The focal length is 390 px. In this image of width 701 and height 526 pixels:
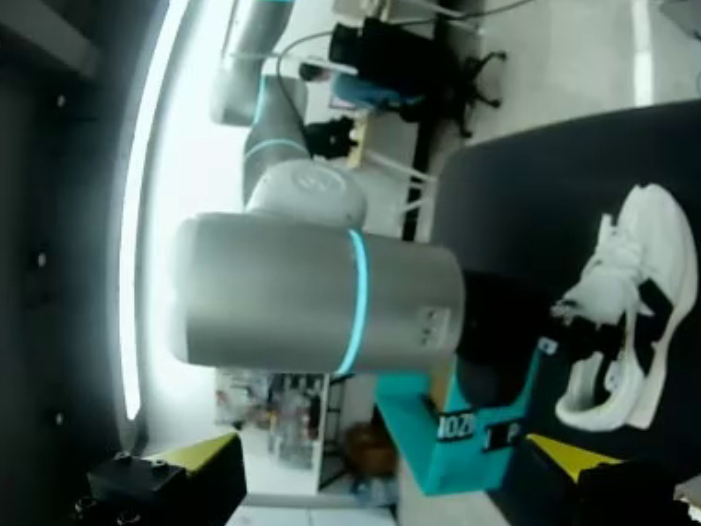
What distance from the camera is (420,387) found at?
38.41 inches

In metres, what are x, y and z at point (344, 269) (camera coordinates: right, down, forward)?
(-0.003, 0.004, 0.220)

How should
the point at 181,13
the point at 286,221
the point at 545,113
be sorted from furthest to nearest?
the point at 181,13, the point at 545,113, the point at 286,221

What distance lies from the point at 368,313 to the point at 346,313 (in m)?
0.013

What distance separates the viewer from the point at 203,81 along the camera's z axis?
118.12 inches

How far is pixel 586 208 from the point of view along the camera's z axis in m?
0.501

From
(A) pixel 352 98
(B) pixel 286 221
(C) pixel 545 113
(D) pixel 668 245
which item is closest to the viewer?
(B) pixel 286 221

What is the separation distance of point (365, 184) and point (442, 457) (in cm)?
298.4

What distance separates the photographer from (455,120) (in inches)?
105.61

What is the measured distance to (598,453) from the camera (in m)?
0.391

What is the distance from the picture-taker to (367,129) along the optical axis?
106.15 inches

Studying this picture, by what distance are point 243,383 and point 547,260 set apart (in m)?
3.380

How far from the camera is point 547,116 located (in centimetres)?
170.8

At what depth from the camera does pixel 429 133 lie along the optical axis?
3.357 meters

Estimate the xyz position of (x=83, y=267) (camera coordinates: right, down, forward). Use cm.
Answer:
(-232.6, -1.5, 280.4)

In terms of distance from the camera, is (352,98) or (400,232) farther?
(400,232)

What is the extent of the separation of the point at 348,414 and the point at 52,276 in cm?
315.8

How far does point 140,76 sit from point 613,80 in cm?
306.2

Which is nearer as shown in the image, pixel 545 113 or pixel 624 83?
pixel 624 83

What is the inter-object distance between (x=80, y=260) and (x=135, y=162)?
995mm

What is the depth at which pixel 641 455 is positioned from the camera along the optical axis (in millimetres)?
323

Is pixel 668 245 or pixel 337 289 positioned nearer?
pixel 337 289

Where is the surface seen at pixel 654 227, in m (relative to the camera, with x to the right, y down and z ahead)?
(0.317, -0.046, 0.318)
